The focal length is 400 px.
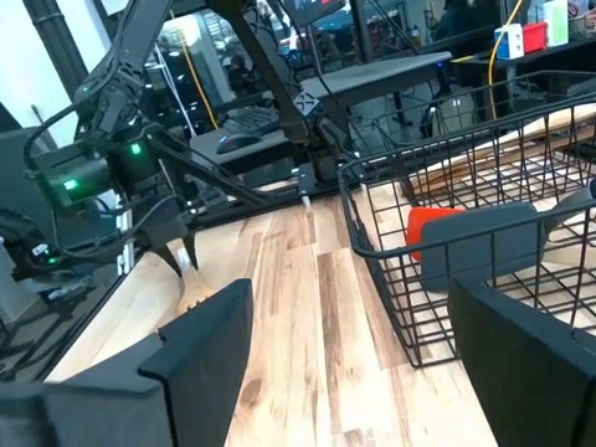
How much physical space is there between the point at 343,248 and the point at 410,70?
2.626 ft

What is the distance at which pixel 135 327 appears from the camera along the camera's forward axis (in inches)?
19.96

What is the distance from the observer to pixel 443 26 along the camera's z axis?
3399mm

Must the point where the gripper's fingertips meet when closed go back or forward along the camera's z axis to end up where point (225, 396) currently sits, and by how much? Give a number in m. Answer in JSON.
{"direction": "back", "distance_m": 0.025}

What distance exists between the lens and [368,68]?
133.9 centimetres

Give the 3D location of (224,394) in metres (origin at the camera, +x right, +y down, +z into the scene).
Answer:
(-0.015, 0.035, 0.082)

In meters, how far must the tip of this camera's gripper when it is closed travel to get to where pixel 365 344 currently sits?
0.267

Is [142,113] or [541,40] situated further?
[541,40]

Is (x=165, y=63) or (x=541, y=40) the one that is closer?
(x=541, y=40)

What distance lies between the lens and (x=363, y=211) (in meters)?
0.631

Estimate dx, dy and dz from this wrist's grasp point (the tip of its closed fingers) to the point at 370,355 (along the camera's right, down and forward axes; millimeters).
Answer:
(46, 95, 232)

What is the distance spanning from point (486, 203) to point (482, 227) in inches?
7.39

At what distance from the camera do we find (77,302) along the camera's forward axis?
2837mm

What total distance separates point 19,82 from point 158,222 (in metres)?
3.248

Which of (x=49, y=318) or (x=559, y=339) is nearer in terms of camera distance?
(x=559, y=339)

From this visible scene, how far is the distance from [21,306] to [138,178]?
3011 mm

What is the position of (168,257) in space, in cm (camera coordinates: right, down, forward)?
(-18.1, 4.8, 57.4)

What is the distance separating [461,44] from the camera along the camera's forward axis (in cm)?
344.7

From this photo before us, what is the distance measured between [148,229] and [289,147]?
63.9 cm

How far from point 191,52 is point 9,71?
1339 millimetres

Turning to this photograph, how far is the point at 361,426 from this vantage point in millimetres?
280

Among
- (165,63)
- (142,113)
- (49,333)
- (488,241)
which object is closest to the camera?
(488,241)

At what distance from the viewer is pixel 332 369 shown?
33.9 centimetres

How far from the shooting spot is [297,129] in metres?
0.687

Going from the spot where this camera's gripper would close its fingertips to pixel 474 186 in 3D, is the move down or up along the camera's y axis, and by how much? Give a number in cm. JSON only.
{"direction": "up", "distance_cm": 7.0}

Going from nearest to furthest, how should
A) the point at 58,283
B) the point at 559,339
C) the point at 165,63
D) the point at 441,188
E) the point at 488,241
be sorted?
the point at 559,339, the point at 488,241, the point at 441,188, the point at 58,283, the point at 165,63

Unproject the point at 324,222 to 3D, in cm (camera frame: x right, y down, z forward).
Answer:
(4.3, -0.1, 63.5)
